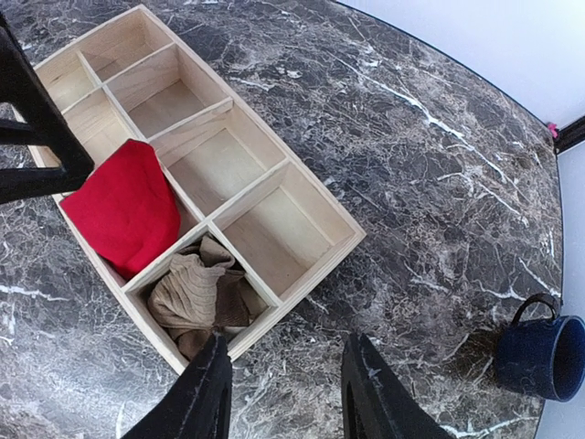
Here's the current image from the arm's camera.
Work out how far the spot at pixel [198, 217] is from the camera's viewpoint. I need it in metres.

0.21 metres

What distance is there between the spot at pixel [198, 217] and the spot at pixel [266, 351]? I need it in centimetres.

12 centimetres

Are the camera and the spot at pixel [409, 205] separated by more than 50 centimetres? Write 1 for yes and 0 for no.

0

